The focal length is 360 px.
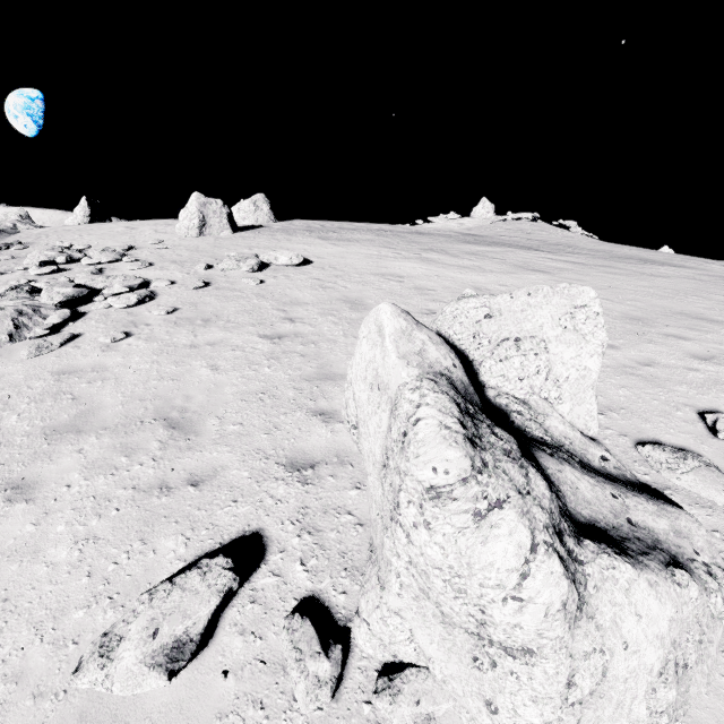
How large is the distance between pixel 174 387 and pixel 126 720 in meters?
4.89

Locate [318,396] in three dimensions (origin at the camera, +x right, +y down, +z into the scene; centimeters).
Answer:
(-78, 62, 646)

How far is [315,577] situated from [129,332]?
26.3 feet

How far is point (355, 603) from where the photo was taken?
3531mm

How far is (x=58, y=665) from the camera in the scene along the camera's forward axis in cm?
316

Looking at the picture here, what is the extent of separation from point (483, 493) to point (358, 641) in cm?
204

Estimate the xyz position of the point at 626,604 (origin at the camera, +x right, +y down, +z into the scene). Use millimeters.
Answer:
(1913, 1757, 2621)

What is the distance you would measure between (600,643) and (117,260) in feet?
61.1

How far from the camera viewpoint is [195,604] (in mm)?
3275

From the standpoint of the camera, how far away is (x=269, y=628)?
3.37 meters

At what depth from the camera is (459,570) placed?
232 centimetres

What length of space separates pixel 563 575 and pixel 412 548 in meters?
0.95

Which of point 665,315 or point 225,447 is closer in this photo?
point 225,447

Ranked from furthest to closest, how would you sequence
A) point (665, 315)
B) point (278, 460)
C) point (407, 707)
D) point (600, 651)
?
point (665, 315) → point (278, 460) → point (407, 707) → point (600, 651)

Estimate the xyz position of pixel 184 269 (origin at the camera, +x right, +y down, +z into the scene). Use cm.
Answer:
(-688, -358, 1406)

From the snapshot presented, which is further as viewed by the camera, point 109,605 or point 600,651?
point 109,605

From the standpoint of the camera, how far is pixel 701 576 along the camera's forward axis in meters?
3.17

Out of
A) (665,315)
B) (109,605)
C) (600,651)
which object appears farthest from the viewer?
(665,315)

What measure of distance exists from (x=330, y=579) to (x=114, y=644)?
6.19 feet

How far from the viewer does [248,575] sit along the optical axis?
3785mm

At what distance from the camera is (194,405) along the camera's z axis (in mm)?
6309

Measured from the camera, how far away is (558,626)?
2.22 m

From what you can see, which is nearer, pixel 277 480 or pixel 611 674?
pixel 611 674
